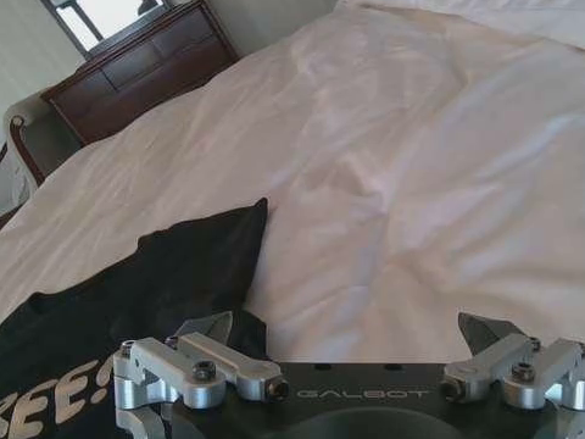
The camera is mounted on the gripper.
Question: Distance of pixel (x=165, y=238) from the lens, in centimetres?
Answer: 58.9 cm

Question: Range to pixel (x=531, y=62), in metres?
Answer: 0.454 m

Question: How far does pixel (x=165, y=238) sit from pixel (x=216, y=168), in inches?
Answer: 6.2 in

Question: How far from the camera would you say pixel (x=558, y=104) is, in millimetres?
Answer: 372 mm

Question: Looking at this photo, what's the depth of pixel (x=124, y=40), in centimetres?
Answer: 292.9 cm

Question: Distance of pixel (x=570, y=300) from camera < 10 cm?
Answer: no

